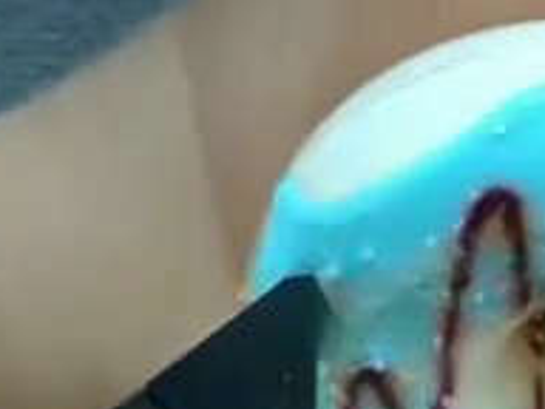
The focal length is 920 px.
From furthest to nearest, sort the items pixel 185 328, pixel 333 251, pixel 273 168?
pixel 185 328 > pixel 273 168 > pixel 333 251

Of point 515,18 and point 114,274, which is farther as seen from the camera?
point 114,274

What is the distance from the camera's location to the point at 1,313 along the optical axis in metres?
0.16

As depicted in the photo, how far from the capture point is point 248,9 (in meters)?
0.12

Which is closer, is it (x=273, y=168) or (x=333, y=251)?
(x=333, y=251)

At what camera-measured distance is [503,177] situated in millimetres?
94

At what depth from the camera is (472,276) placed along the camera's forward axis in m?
0.10

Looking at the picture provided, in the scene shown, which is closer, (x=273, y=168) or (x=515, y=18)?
(x=515, y=18)

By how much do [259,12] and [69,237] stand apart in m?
0.05

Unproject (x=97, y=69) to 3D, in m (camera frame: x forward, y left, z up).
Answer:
(0.126, 0.024, 0.019)

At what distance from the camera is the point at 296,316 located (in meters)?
0.09

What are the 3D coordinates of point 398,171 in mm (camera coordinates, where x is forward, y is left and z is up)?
(96, -13, 4)

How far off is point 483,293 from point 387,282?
0.01 metres

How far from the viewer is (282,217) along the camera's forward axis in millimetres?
106

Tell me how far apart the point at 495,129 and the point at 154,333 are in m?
0.09

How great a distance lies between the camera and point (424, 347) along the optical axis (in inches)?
4.16

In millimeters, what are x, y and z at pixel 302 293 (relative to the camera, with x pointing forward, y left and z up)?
(97, -3, -9)

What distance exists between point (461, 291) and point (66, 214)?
0.225 ft

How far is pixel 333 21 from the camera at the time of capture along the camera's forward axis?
0.12 m

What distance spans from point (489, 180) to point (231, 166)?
4.9cm

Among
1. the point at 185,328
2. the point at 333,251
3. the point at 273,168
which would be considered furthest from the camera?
the point at 185,328

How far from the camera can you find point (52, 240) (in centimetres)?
14.9
